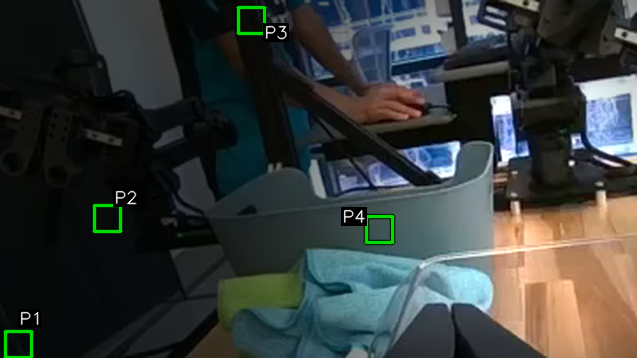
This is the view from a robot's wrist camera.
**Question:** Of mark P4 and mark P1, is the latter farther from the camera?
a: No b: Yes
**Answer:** b

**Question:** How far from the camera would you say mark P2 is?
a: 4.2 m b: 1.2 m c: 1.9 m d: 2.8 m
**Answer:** d

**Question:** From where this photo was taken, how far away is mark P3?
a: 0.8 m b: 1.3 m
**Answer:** a

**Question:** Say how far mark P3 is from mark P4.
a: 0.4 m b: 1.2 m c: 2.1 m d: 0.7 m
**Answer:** a

